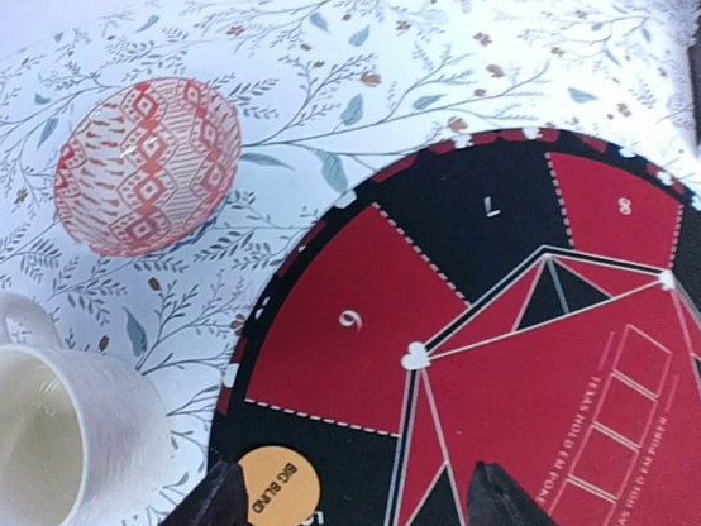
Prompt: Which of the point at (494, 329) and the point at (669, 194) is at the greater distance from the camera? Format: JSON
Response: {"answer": "point at (669, 194)"}

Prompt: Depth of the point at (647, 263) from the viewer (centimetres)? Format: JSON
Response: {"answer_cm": 26.4}

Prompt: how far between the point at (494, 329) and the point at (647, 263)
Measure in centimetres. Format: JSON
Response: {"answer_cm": 13.8}

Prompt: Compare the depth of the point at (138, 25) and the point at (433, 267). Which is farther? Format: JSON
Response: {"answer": "point at (138, 25)"}

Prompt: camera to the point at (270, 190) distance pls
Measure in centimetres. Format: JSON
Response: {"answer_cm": 27.2}

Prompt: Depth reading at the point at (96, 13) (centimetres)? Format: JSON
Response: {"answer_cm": 32.4}

